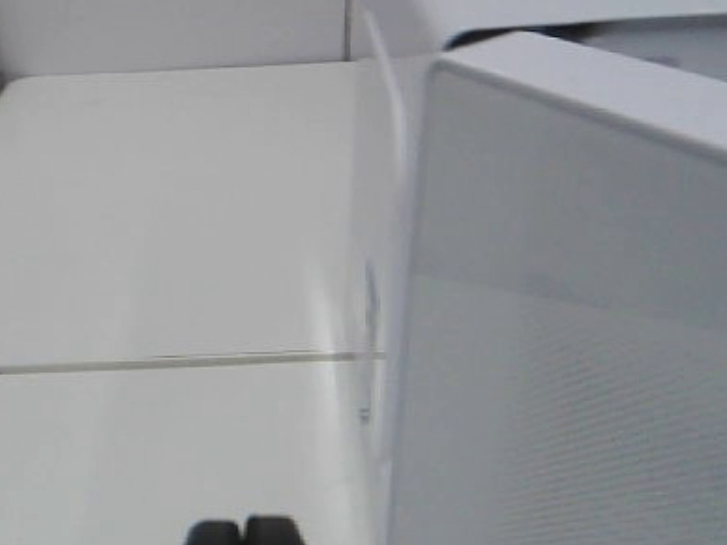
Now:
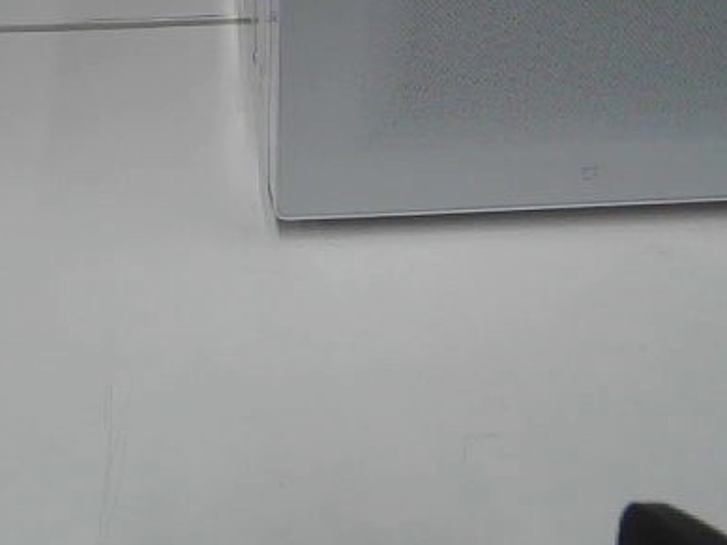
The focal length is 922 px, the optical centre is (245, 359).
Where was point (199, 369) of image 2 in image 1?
out of view
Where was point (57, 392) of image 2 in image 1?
out of view
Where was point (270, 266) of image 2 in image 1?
out of view
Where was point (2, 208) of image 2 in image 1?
out of view
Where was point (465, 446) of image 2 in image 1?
out of view
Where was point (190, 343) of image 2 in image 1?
out of view
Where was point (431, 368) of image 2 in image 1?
out of view
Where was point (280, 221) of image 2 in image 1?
out of view
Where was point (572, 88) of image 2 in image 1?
out of view
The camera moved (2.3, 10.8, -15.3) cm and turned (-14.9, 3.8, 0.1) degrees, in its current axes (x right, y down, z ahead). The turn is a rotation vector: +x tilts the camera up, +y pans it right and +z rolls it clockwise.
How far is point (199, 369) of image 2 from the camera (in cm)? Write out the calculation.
In image 1: out of view, so can't triangulate
Depth ≈ 46.8 cm
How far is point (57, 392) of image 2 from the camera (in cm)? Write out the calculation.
In image 1: out of view, so can't triangulate
Depth ≈ 46.2 cm
